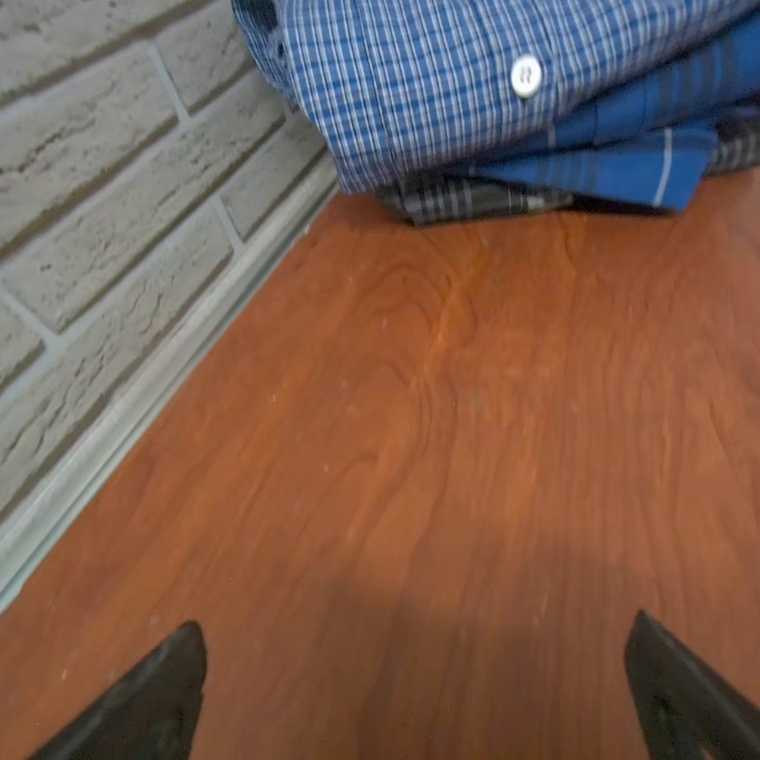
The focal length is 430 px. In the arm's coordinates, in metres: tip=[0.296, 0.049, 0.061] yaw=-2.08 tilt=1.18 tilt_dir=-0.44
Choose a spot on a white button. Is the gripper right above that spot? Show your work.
White button: pixel (527, 69)
Spot straight below the gripper: (441, 681)
Error right in the picture: about 0.059 m
Error up in the picture: about 0.215 m
Picture right, in the arm's axes = (cos(yaw), sin(yaw)) = (cos(-2.08), sin(-2.08)) = (-0.487, -0.873)
Picture up, in the arm's axes = (-sin(yaw), cos(yaw)) = (0.873, -0.487)
Move = error right * picture right + error up * picture up = 0.059 * (-0.487, -0.873) + 0.215 * (0.873, -0.487) = (0.159, -0.156) m
Goal = tip + move = (0.296, 0.049) + (0.159, -0.156) = (0.455, -0.107) m
Length of the move = sqrt(0.159^2 + (-0.156)^2) = 0.223 m
Lined up (within 0.02 m)? 0.223 >= 0.02, so no
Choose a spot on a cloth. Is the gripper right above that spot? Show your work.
Cloth: pixel (426, 199)
Spot straight below the gripper: (441, 681)
Error right in the picture: about 0.002 m
Error up in the picture: about 0.239 m
Picture right, in the arm's axes = (cos(yaw), sin(yaw)) = (cos(-2.08), sin(-2.08)) = (-0.487, -0.873)
Picture up, in the arm's axes = (-sin(yaw), cos(yaw)) = (0.873, -0.487)
Move = error right * picture right + error up * picture up = 0.002 * (-0.487, -0.873) + 0.239 * (0.873, -0.487) = (0.208, -0.118) m
Goal = tip + move = (0.296, 0.049) + (0.208, -0.118) = (0.504, -0.069) m
Length of the move = sqrt(0.208^2 + (-0.118)^2) = 0.239 m
Lined up (within 0.02 m)? 0.239 >= 0.02, so no
